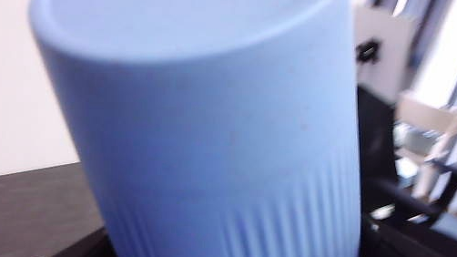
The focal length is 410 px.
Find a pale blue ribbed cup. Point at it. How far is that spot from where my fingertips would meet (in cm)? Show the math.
Where the fingertips would meet: pixel (241, 229), depth ≈ 13.3 cm
Pale blue ribbed cup: pixel (195, 45), depth ≈ 6.2 cm
Ahead = object depth − fingertip depth = 6.2 − 13.3 = -7.1 cm
Right of the fingertips ≈ -0.7 cm
Down from the fingertips ≈ -4.2 cm
Distance = √(ahead² + right² + down²) = √((-7.1)² + (-0.7)² + (-4.2)²) = 8.3 cm
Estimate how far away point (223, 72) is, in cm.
6.3
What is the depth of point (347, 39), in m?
0.07
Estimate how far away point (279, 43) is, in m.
0.06
